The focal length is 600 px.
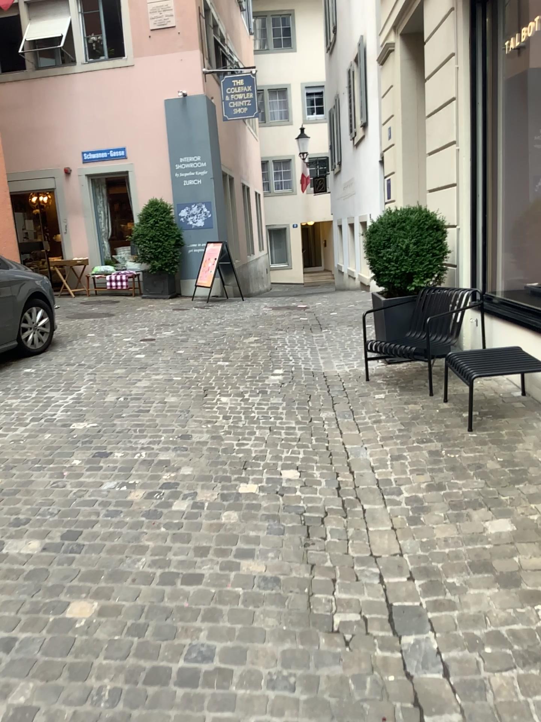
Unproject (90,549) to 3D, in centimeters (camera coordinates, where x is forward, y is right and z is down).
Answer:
(269, -80, 88)

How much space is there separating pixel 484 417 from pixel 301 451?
1.31 meters

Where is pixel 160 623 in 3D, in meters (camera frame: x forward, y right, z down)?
(2.21, -0.40, 1.00)

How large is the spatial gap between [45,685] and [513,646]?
156cm

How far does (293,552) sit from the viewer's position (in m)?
2.68

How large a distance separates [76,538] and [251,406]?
6.60 feet

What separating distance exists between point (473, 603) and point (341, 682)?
640 mm

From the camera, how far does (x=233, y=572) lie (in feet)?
8.30

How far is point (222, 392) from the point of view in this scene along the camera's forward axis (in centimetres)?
494

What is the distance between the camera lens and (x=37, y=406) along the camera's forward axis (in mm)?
4613

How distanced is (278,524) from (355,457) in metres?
0.90

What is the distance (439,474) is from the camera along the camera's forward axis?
10.9ft

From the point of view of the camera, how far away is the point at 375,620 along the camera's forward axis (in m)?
2.24

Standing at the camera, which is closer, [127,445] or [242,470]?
[242,470]

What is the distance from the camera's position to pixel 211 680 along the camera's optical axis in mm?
1953

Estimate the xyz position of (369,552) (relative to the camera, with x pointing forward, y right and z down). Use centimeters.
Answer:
(267, 45, 89)

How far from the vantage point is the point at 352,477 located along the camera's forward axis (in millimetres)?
3412

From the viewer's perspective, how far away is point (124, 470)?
11.5 ft

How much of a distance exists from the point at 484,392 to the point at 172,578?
2981 millimetres
